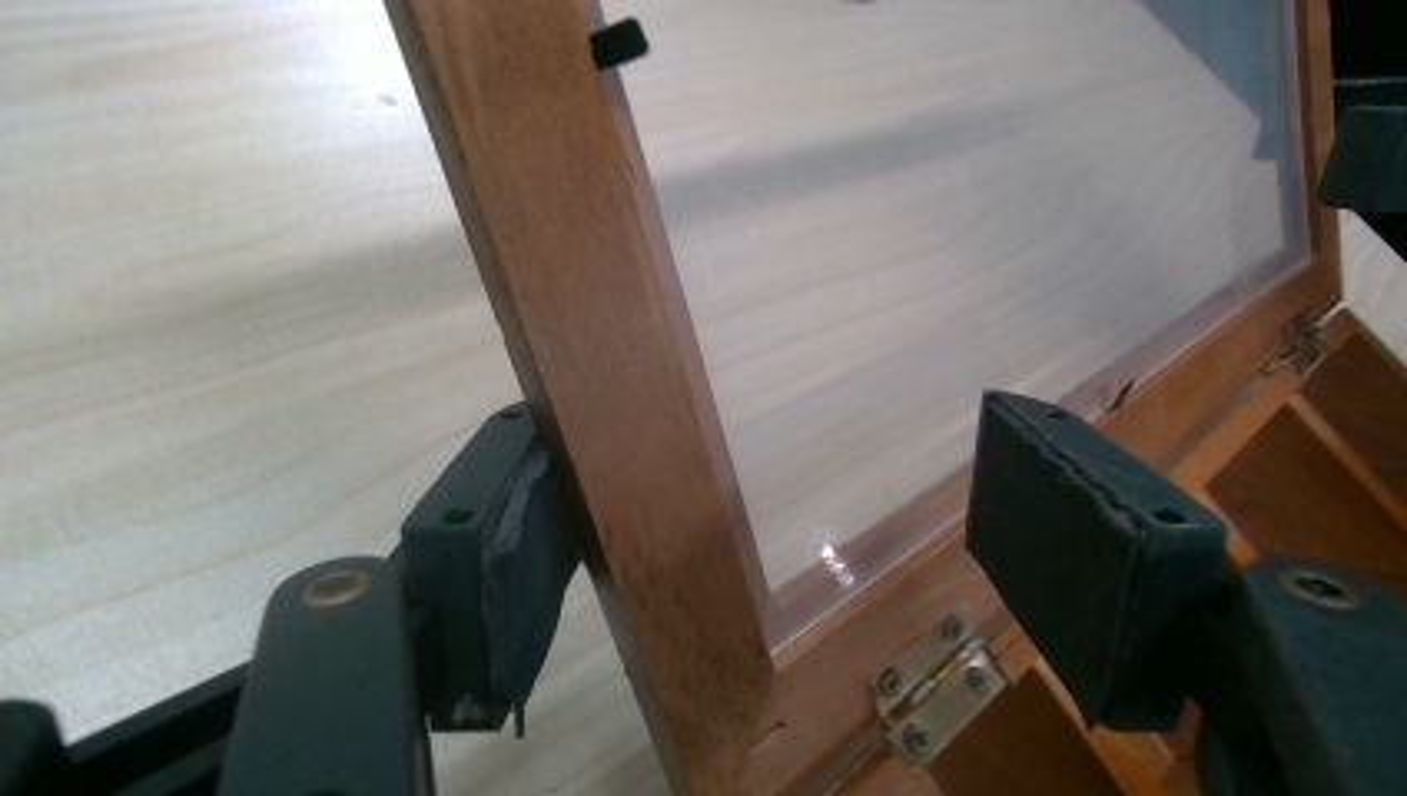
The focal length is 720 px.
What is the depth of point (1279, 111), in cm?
22.0
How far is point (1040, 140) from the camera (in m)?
0.319
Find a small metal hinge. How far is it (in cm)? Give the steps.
Position in the image: (940, 681)
Opposite edges: (905, 655), (964, 722)
Span in the image = √((964 − 905)² + (722 − 655)²) = 89 px
Real span ≈ 1.1 cm
Depth = focal length × real span / span in the image = 720 × 1.1 / 89 = 8.9 cm
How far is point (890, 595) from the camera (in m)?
0.097
